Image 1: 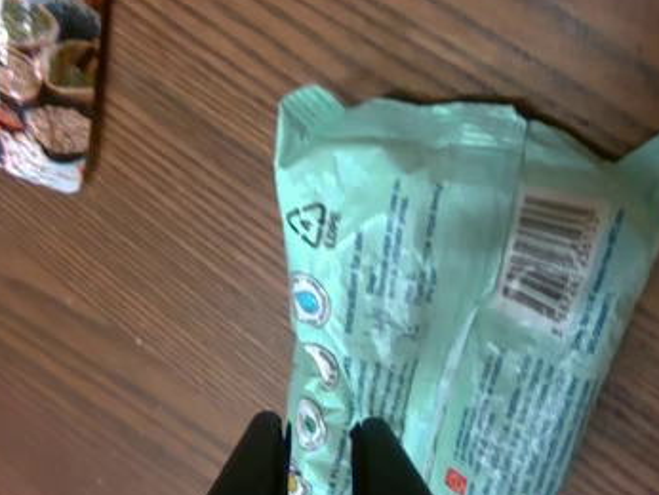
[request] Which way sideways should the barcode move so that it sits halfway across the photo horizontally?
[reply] left
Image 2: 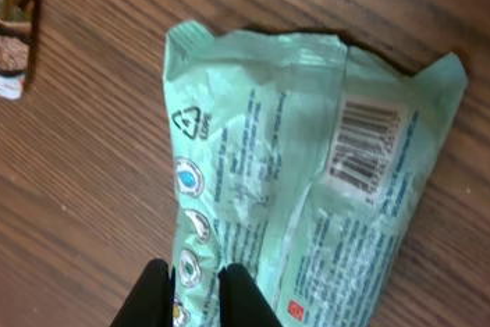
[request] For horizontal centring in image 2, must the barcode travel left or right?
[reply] left
